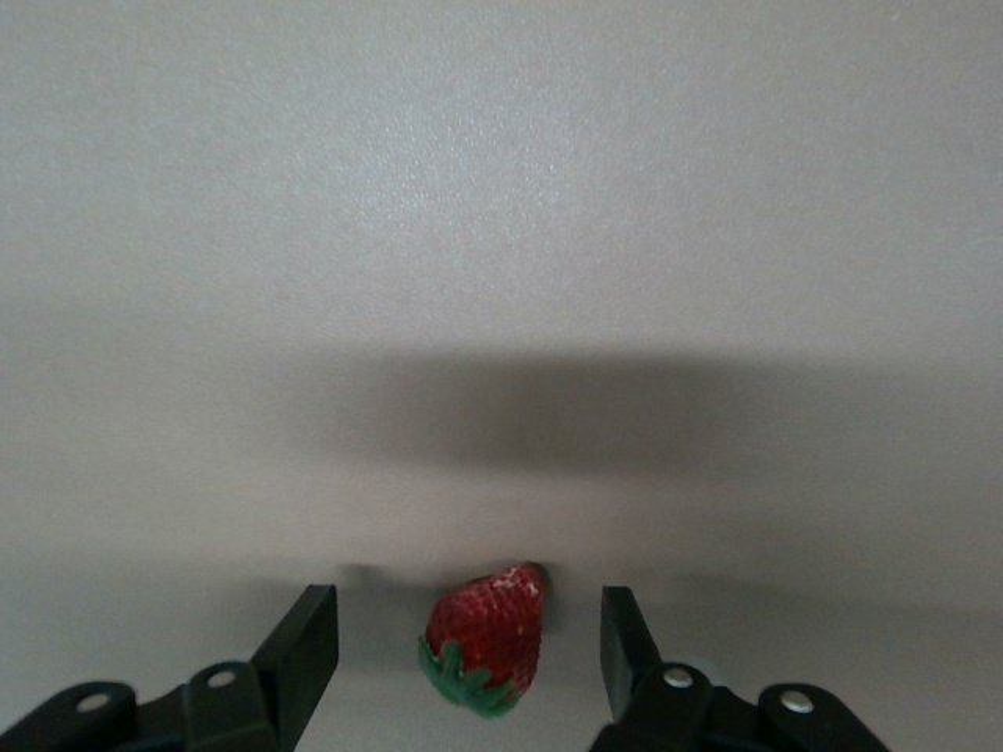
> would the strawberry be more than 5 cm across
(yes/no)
no
